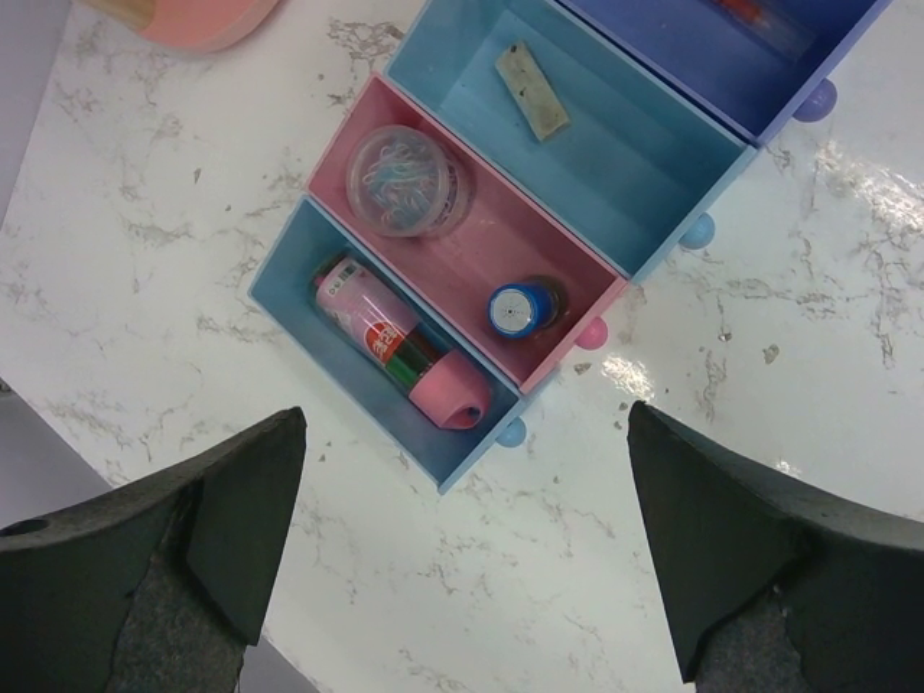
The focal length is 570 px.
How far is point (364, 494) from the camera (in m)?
0.415
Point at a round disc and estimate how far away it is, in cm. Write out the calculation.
Position in the image: (407, 181)
Endpoints: (358, 146), (452, 227)
Size in pixels = √((452 − 358)² + (227 − 146)²) = 124 px
Real size ≈ 6.9 cm
Depth = focal length × real size ÷ size in pixels = 570 × 6.9 ÷ 124 = 31.7 cm
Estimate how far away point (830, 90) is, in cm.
25.1
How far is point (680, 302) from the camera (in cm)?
32.2
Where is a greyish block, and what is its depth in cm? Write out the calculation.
Position in the image: (532, 90)
Endpoints: (507, 50), (555, 132)
Size in pixels = √((555 − 507)² + (132 − 50)²) = 95 px
Real size ≈ 5.5 cm
Depth = focal length × real size ÷ size in pixels = 570 × 5.5 ÷ 95 = 33.0 cm
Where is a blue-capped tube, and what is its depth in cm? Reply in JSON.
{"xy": [520, 308], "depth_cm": 28.4}
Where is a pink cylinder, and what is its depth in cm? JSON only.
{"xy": [399, 347], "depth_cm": 33.5}
